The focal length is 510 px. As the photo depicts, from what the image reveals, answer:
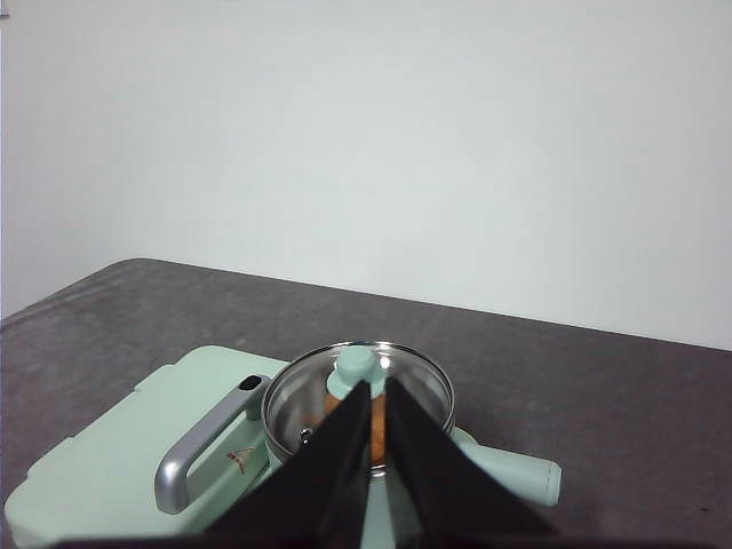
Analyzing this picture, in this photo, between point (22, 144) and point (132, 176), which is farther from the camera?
point (22, 144)

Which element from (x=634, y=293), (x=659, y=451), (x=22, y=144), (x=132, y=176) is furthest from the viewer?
(x=22, y=144)

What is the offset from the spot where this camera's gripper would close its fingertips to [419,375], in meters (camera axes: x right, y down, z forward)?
(0.038, 0.062, 0.332)

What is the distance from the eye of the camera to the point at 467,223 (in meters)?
0.760

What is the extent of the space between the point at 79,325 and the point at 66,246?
1.290ft

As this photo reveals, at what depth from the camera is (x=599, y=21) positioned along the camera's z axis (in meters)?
0.591

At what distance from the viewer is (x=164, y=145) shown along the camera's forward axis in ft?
3.003

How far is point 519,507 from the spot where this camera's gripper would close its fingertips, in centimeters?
5.5

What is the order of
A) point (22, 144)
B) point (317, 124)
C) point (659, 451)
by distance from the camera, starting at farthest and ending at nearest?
1. point (22, 144)
2. point (317, 124)
3. point (659, 451)

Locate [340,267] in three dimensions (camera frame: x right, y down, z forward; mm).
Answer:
(-60, -10, 883)

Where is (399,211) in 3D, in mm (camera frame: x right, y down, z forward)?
(38, -95, 794)

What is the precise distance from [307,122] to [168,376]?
0.429m

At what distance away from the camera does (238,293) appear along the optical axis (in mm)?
912

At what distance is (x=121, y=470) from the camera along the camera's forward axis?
0.441 meters

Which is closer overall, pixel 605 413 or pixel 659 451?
pixel 659 451

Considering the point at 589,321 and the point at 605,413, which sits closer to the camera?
the point at 605,413

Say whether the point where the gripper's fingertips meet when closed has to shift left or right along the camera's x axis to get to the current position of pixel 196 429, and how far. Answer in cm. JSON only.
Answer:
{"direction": "left", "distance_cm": 14.8}

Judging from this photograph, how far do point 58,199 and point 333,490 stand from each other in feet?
4.003

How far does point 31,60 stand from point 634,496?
1.158m

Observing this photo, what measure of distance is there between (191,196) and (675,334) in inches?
31.95

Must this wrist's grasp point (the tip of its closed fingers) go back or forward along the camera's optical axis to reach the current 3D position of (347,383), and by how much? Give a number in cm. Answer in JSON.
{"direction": "forward", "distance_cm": 28.0}

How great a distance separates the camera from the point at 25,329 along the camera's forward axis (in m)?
0.838

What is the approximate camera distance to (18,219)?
117.2 centimetres

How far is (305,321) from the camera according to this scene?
814mm

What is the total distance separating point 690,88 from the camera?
0.584 meters

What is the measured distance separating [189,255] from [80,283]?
20.5 centimetres

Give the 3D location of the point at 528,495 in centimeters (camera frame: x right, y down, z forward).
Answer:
(11.1, 16.1, 37.3)
